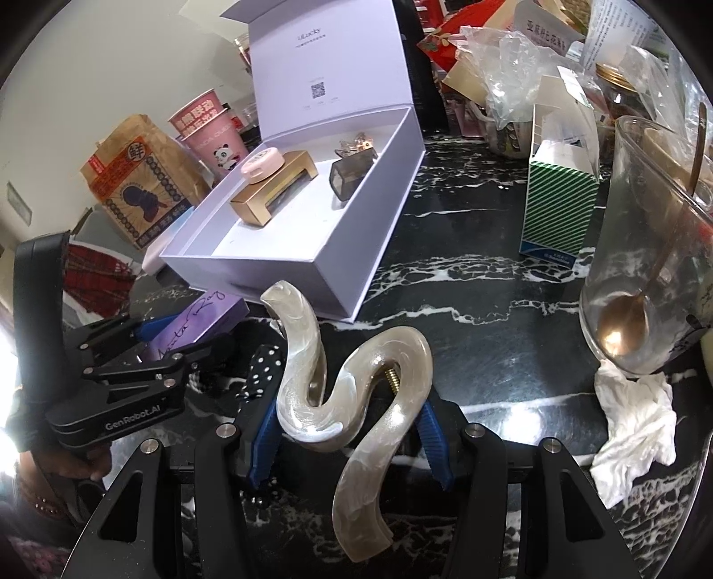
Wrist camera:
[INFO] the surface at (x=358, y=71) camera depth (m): 0.224
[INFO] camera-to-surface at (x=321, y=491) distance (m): 0.124
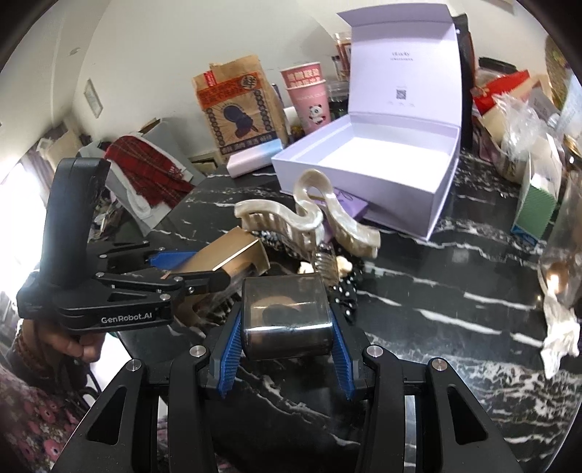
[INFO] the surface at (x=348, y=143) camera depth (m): 0.399
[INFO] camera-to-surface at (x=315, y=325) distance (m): 0.098
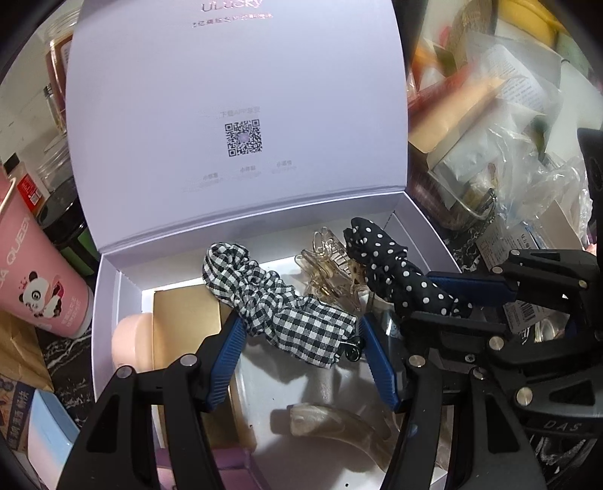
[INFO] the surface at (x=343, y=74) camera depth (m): 0.105
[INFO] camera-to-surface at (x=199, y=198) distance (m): 0.119
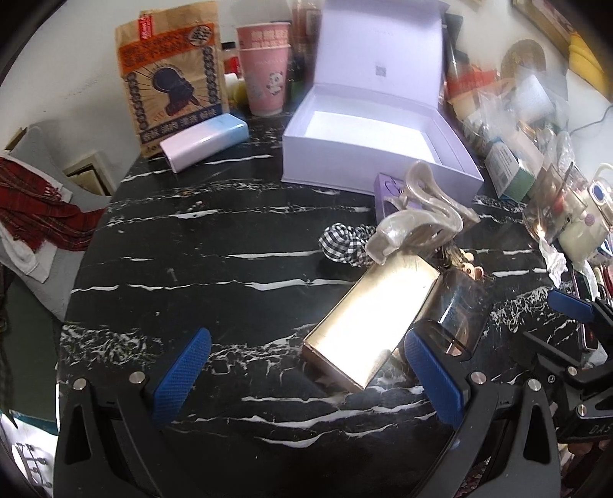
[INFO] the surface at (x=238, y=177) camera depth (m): 0.260
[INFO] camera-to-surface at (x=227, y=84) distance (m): 0.361
